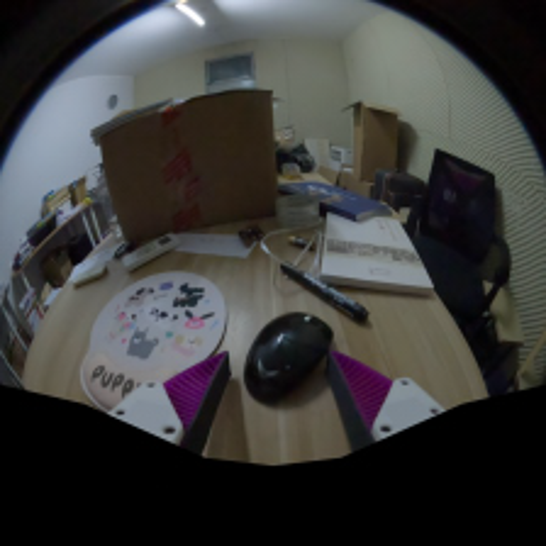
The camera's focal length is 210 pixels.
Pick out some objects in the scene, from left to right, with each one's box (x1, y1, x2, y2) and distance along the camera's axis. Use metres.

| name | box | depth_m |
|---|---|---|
| round cartoon mouse pad | [80, 271, 227, 410] | 0.243 |
| large cardboard box | [100, 90, 278, 244] | 0.398 |
| white remote control | [122, 234, 180, 271] | 0.386 |
| white paper sheet | [176, 234, 256, 258] | 0.416 |
| black computer mouse | [244, 312, 334, 402] | 0.177 |
| clear plastic container | [275, 195, 319, 227] | 0.421 |
| blue book | [278, 180, 392, 222] | 0.471 |
| black marker pen | [280, 263, 368, 322] | 0.264 |
| white box | [329, 146, 353, 171] | 2.721 |
| large cardboard box | [344, 102, 397, 183] | 1.432 |

